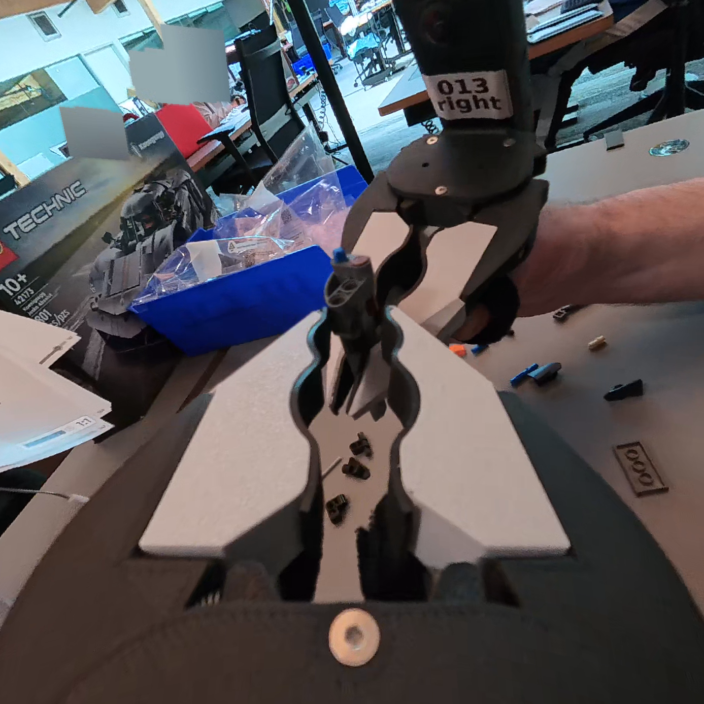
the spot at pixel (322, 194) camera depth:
21.5 in
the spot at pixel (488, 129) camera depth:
8.1 in
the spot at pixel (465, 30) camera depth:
6.3 in
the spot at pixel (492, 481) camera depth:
2.9 in
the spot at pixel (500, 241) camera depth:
6.7 in
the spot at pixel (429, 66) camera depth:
7.2 in
